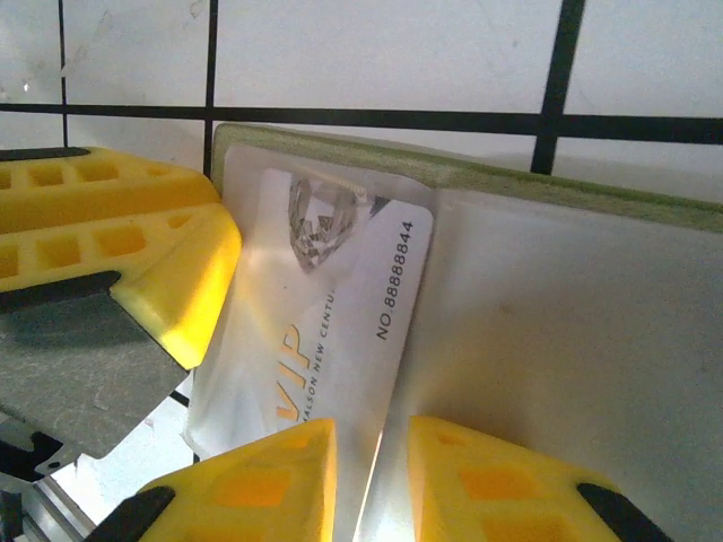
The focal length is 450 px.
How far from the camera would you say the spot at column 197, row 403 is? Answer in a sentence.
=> Looking through the camera, the spot at column 197, row 403 is about 14.7 cm away.
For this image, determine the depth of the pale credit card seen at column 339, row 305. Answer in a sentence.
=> Along the camera's viewing axis, the pale credit card seen at column 339, row 305 is 10.6 cm out.
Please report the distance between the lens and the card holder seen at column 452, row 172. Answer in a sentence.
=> Seen from the camera, the card holder seen at column 452, row 172 lies at a depth of 9.0 cm.
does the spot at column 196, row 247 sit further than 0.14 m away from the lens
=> Nope.
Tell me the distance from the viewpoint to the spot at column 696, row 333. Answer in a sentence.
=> The depth of the spot at column 696, row 333 is 6.8 cm.
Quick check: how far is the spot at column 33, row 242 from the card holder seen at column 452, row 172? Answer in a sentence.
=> Between the spot at column 33, row 242 and the card holder seen at column 452, row 172, the distance is 8.9 cm.
